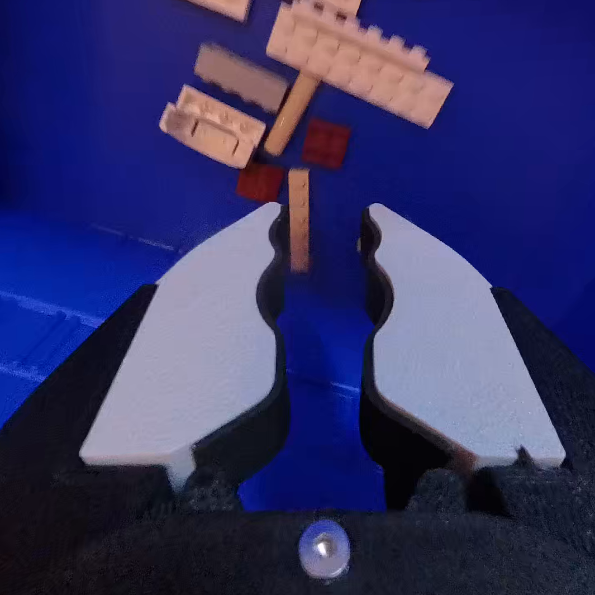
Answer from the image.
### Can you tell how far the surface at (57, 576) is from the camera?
~54 mm

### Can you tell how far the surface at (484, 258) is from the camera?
~189 mm

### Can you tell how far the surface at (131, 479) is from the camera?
~66 mm

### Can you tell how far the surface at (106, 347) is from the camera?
~84 mm

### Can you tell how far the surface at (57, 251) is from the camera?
~194 mm

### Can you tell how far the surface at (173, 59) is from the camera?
~157 mm

